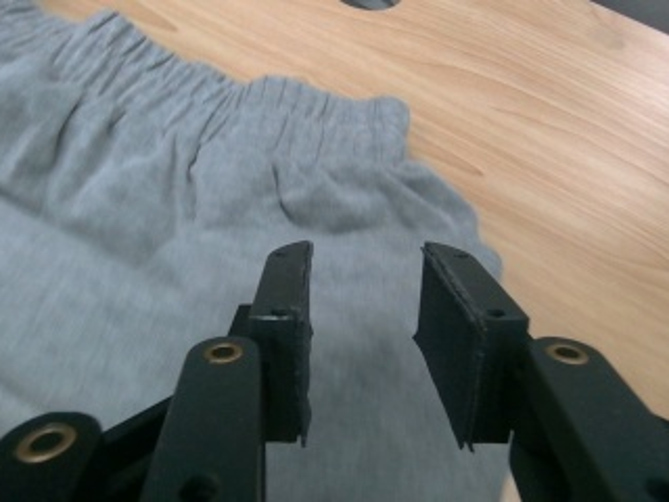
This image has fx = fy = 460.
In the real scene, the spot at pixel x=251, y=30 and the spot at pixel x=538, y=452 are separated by 24.6 centimetres, point to point.
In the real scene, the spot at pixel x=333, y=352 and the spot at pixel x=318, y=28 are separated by 18.4 centimetres, point to point.
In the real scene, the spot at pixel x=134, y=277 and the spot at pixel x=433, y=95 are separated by 17.4 centimetres, point to point.
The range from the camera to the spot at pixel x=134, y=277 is 17.5 centimetres.
